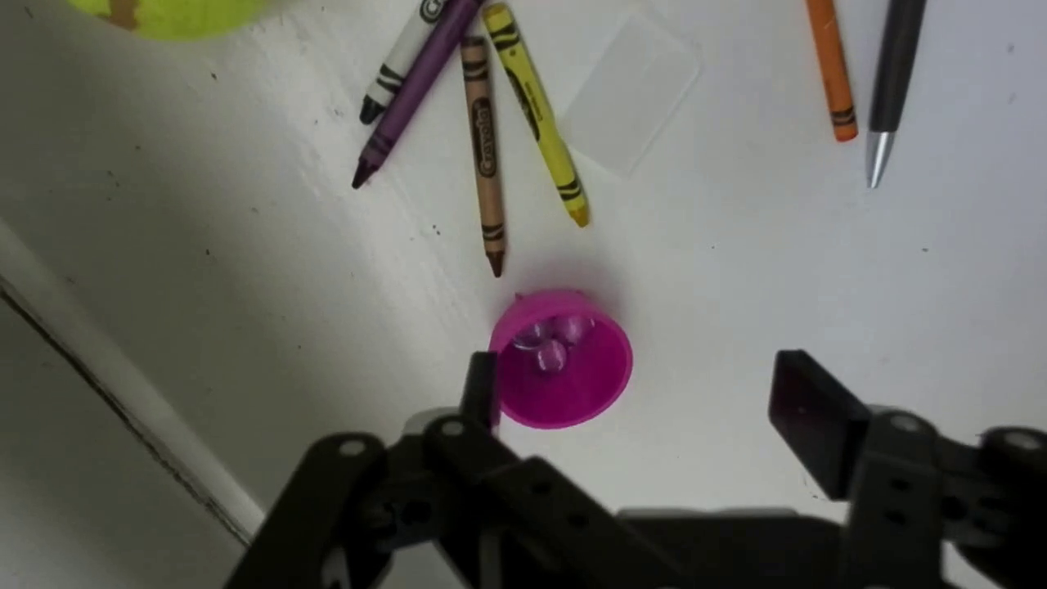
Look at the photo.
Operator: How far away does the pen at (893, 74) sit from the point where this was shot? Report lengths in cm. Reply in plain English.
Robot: In camera coordinates, the pen at (893, 74) has a depth of 22.8 cm.
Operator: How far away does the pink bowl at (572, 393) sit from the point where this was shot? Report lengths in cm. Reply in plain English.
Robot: In camera coordinates, the pink bowl at (572, 393) has a depth of 25.8 cm.
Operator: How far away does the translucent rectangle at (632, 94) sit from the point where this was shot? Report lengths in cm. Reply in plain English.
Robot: In camera coordinates, the translucent rectangle at (632, 94) has a depth of 22.4 cm.
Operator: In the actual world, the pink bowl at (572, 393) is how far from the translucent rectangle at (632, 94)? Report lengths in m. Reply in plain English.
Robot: The distance separating the pink bowl at (572, 393) and the translucent rectangle at (632, 94) is roughly 0.124 m.
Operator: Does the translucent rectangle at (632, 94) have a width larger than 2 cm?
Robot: Yes.
